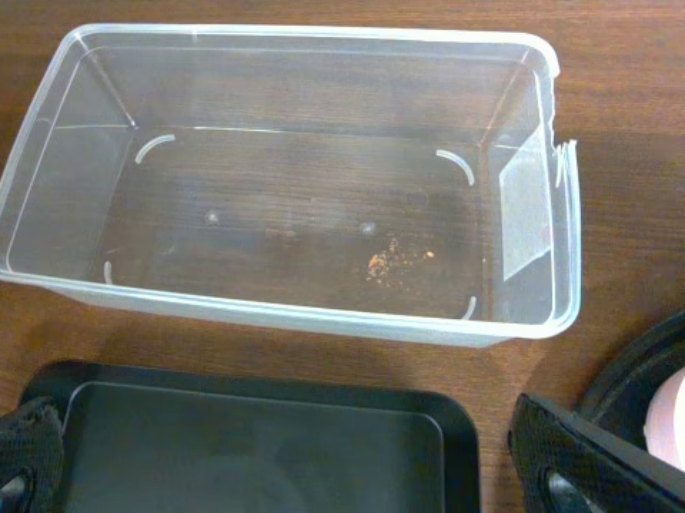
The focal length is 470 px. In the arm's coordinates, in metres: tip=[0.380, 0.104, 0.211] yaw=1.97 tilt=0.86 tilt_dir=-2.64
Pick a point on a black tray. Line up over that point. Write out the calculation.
Black tray: at (189, 442)
Spot straight below the gripper: (325, 443)
Gap right in the picture ≈ -0.088 m
Gap up in the picture ≈ 0.000 m
Picture right, in the arm's axes = (cos(yaw), sin(yaw)) = (cos(1.97), sin(1.97)) = (-0.389, 0.921)
Picture up, in the arm's axes = (-sin(yaw), cos(yaw)) = (-0.921, -0.389)
Move = gap right * picture right + gap up * picture up = -0.088 * (-0.389, 0.921) + 0.000 * (-0.921, -0.389) = (0.034, -0.081) m
Target = tip + move = (0.380, 0.104) + (0.034, -0.081) = (0.414, 0.023) m
Distance to move = sqrt(0.034^2 + (-0.081)^2) = 0.088 m
Already lined up (within 0.02 m)? 0.088 >= 0.02, so no
